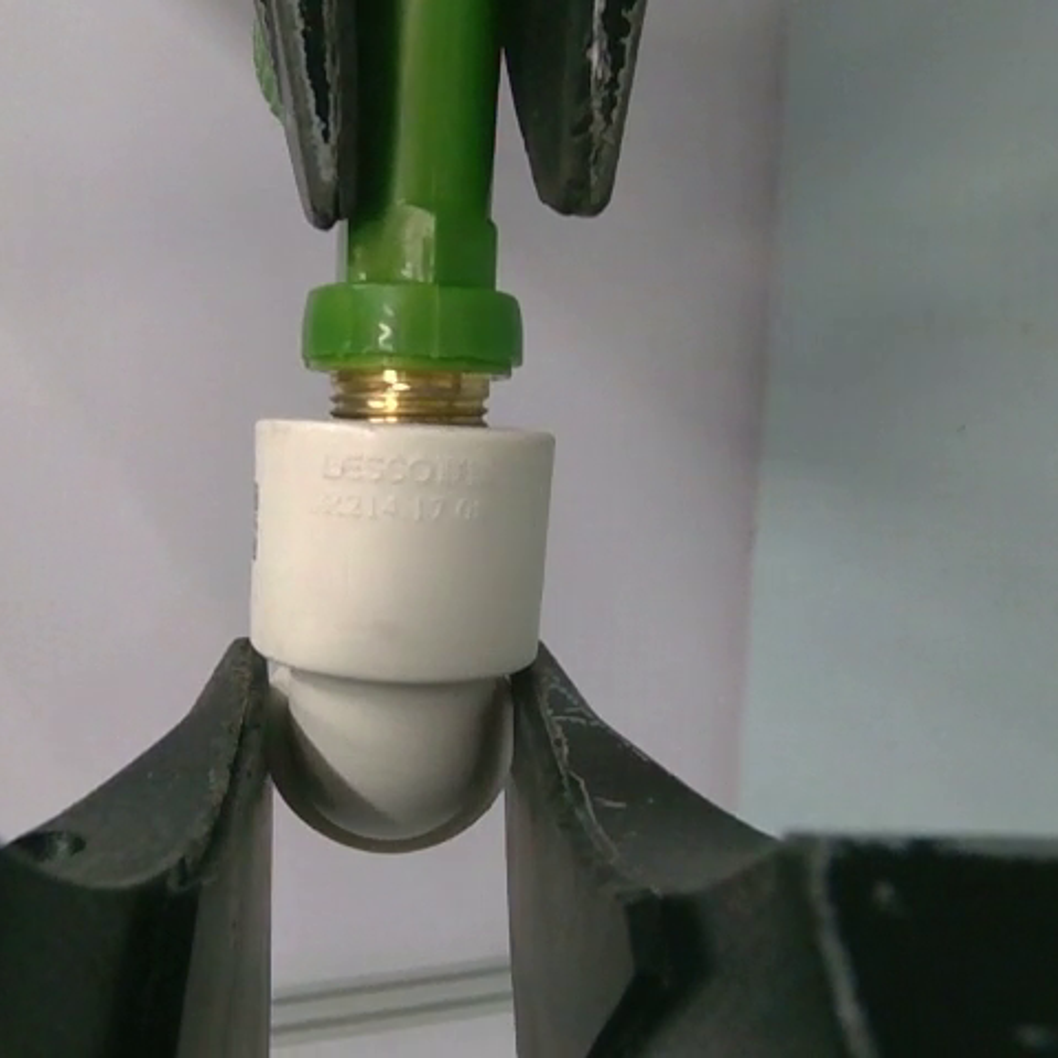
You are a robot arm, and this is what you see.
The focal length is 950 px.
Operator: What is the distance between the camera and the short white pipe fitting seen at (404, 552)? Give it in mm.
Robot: Estimated at 113 mm.
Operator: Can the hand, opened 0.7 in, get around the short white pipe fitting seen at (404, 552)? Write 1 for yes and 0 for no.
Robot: 0
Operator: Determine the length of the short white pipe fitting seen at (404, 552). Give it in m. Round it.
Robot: Roughly 0.05 m.
